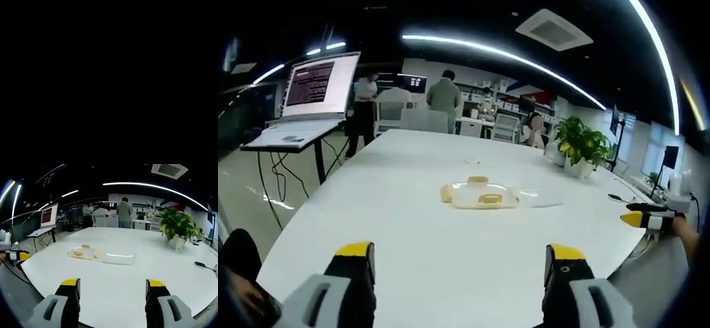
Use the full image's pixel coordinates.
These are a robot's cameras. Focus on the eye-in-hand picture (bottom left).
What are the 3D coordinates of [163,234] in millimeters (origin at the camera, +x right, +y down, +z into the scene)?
(633, -137, 732)

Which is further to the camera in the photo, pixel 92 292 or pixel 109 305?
pixel 92 292

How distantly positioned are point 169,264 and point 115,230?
2.569 feet

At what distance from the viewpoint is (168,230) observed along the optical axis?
1.450ft

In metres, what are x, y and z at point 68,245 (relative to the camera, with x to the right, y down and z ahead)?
(-0.324, -0.006, 0.570)

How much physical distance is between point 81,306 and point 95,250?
341 mm

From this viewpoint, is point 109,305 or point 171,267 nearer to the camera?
point 109,305

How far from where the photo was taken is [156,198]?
4266 millimetres

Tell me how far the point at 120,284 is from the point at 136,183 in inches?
189.40

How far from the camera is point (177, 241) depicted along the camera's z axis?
40.5cm

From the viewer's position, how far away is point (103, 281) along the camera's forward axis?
10.10 inches

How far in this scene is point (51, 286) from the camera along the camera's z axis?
0.20m

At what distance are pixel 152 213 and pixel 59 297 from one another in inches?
199.60

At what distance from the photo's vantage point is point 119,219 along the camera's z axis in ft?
8.50

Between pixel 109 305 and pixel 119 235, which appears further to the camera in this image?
pixel 119 235

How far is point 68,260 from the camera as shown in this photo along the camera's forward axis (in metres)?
0.38

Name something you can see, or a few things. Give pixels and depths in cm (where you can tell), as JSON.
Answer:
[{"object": "cable", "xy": [209, 268]}, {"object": "lid", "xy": [119, 257], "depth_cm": 40.0}, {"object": "potted plant", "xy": [177, 228]}, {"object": "container", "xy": [82, 253]}]

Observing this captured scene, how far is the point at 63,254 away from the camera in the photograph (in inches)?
17.26
